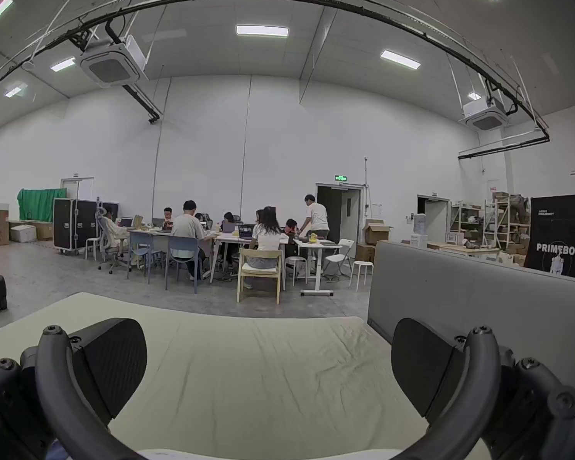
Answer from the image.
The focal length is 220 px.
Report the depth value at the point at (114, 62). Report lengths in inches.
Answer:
73.7 in.
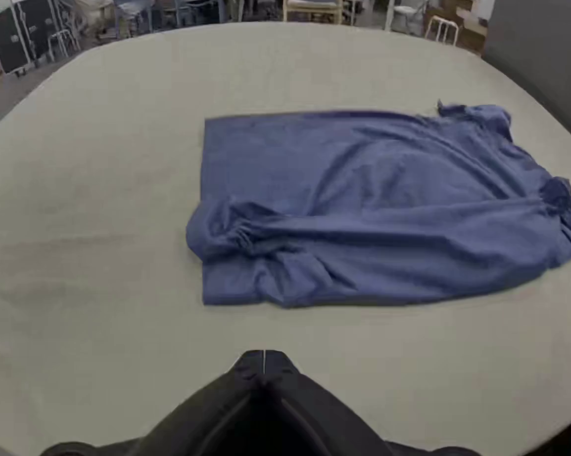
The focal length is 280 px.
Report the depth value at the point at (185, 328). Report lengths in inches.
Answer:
9.6 in.
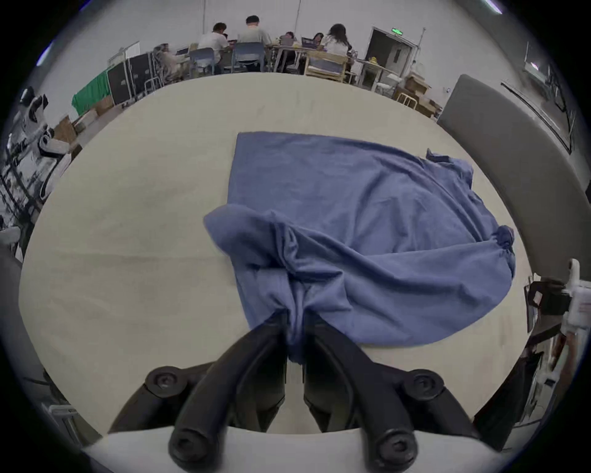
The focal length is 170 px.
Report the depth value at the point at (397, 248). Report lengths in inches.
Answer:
7.5 in.
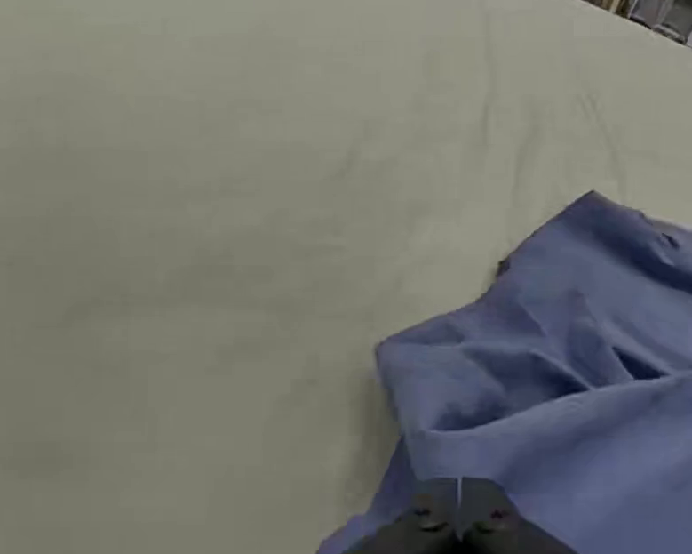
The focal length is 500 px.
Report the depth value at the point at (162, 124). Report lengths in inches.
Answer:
14.0 in.
